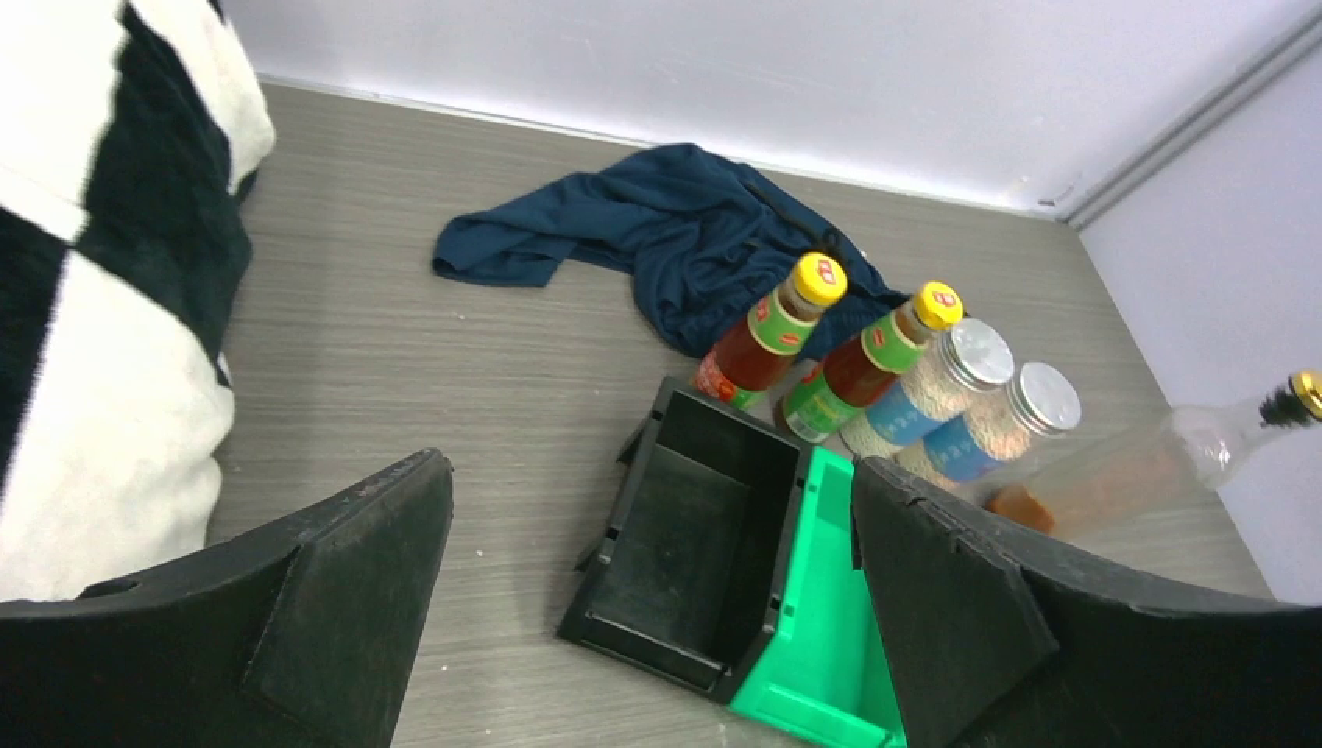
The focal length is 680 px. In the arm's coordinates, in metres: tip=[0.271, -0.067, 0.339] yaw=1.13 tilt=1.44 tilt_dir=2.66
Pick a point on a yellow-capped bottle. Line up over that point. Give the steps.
Yellow-capped bottle: pixel (745, 365)
Where the gripper would land: (475, 676)
Gap right in the picture ≈ 0.145 m
Gap up in the picture ≈ 0.194 m
Picture right, in the arm's axes = (cos(yaw), sin(yaw)) = (cos(1.13), sin(1.13)) = (0.427, 0.904)
Picture up, in the arm's axes = (-sin(yaw), cos(yaw)) = (-0.904, 0.427)
Move = gap right × picture right + gap up × picture up = 0.145 × (0.427, 0.904) + 0.194 × (-0.904, 0.427) = (-0.113, 0.214) m
Goal = tip + move = (0.271, -0.067) + (-0.113, 0.214) = (0.158, 0.147) m
Distance to move = √((-0.113)² + 0.214²) = 0.242 m
Lined up already (within 0.02 m)? 0.242 ≥ 0.02, so no
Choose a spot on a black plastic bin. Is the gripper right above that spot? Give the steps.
Black plastic bin: pixel (677, 600)
Where the gripper would land: (475, 676)
Gap right in the picture ≈ 0.132 m
Gap up in the picture ≈ 0.057 m
Picture right, in the arm's axes = (cos(yaw), sin(yaw)) = (cos(1.13), sin(1.13)) = (0.427, 0.904)
Picture up, in the arm's axes = (-sin(yaw), cos(yaw)) = (-0.904, 0.427)
Move = gap right × picture right + gap up × picture up = 0.132 × (0.427, 0.904) + 0.057 × (-0.904, 0.427) = (0.005, 0.144) m
Goal = tip + move = (0.271, -0.067) + (0.005, 0.144) = (0.276, 0.077) m
Distance to move = √(0.005² + 0.144²) = 0.144 m
Lined up (within 0.02 m)? 0.144 ≥ 0.02, so no
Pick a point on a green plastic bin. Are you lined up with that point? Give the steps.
Green plastic bin: pixel (842, 684)
Where the gripper would land: (475, 676)
Gap right in the picture ≈ 0.260 m
Gap up in the picture ≈ 0.007 m
Picture right, in the arm's axes = (cos(yaw), sin(yaw)) = (cos(1.13), sin(1.13)) = (0.427, 0.904)
Picture up, in the arm's axes = (-sin(yaw), cos(yaw)) = (-0.904, 0.427)
Move = gap right × picture right + gap up × picture up = 0.260 × (0.427, 0.904) + 0.007 × (-0.904, 0.427) = (0.105, 0.238) m
Goal = tip + move = (0.271, -0.067) + (0.105, 0.238) = (0.376, 0.171) m
Distance to move = √(0.105² + 0.238²) = 0.260 m
Lined up (within 0.02 m)? 0.260 ≥ 0.02, so no
